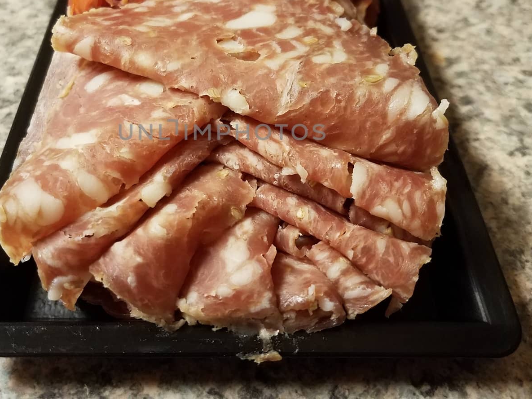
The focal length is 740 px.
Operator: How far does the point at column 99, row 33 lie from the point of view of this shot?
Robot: 180 mm
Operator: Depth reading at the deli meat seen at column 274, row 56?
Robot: 177 mm
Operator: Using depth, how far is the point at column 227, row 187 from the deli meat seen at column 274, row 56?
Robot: 33 mm
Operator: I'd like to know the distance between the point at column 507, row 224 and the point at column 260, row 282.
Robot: 83 mm
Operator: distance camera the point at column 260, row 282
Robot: 165 mm
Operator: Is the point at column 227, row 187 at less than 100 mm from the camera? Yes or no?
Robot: No
